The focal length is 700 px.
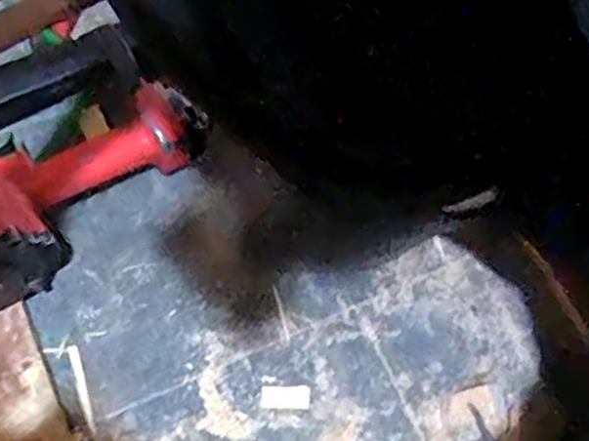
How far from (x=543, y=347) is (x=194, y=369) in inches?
12.08

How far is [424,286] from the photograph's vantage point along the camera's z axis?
63.6cm

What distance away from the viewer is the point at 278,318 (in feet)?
2.030

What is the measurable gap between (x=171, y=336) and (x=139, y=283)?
0.188ft

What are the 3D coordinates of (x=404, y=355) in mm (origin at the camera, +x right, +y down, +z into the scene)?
(97, 118, 609)

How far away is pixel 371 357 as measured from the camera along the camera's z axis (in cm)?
60.8

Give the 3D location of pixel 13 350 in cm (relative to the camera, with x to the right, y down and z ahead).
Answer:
(-23.2, 10.7, 58.7)

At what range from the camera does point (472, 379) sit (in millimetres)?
599

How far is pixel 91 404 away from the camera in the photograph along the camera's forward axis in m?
0.588

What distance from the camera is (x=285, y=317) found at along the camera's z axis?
0.619 meters

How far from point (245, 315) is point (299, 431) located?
11.0cm

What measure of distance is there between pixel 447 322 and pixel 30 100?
0.437 meters

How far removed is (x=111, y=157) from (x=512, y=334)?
15.15 inches

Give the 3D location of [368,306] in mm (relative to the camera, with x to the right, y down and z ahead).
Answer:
(67, 78, 626)

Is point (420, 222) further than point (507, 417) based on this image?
Yes

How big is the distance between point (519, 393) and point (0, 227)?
0.450 metres

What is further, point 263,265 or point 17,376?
point 263,265

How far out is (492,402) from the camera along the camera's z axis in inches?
23.25

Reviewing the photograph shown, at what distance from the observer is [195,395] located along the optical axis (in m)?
0.592

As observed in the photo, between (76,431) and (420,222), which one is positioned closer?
(76,431)

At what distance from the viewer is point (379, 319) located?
622 millimetres
